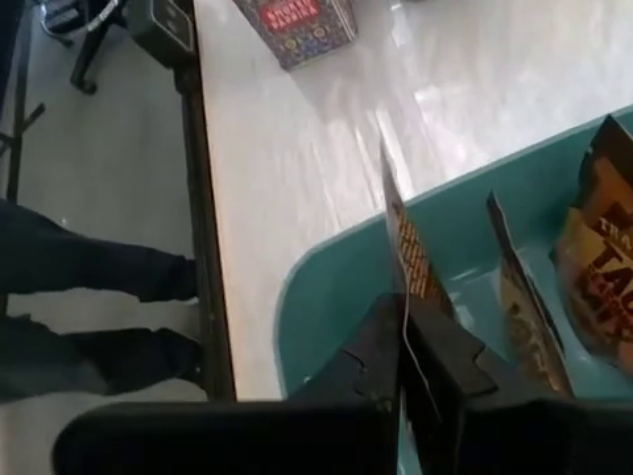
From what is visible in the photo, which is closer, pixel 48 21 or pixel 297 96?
pixel 297 96

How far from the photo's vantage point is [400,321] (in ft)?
0.286

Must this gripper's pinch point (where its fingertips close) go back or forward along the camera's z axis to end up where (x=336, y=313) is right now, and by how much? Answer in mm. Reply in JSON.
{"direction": "forward", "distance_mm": 106}

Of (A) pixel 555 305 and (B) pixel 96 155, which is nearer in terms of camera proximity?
(A) pixel 555 305

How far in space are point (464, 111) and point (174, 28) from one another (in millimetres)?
252

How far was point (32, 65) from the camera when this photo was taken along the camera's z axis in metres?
2.221

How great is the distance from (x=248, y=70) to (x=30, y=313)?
1716 mm

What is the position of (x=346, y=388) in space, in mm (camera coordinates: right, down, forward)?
(4, 21, 61)

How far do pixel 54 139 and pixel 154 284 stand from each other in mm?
1167

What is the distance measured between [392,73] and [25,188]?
2.073m

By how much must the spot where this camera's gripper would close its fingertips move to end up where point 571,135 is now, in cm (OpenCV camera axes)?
(7.6, -5.9, 4.8)

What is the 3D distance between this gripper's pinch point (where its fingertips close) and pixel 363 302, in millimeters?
122

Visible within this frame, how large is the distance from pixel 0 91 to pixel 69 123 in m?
0.498

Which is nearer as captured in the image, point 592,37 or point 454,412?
point 454,412

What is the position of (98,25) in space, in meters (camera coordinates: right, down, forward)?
(-0.933, -0.913, 1.947)

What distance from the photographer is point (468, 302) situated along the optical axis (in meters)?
0.228

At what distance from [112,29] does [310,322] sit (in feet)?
7.398

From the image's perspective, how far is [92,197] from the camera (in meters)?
1.725

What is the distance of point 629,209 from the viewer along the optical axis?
0.372 ft

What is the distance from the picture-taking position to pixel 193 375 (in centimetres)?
124.5

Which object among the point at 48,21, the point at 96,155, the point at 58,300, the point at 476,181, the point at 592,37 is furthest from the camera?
the point at 48,21

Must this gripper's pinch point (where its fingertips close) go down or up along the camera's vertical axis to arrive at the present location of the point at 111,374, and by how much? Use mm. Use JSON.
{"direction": "down", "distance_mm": 293}

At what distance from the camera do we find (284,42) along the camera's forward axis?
313mm

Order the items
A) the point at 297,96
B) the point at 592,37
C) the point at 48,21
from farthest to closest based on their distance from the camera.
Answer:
1. the point at 48,21
2. the point at 297,96
3. the point at 592,37

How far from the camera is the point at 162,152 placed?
1.632 meters

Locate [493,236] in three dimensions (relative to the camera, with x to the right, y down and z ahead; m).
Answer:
(0.090, 0.000, 0.208)

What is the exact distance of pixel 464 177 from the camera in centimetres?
16.9
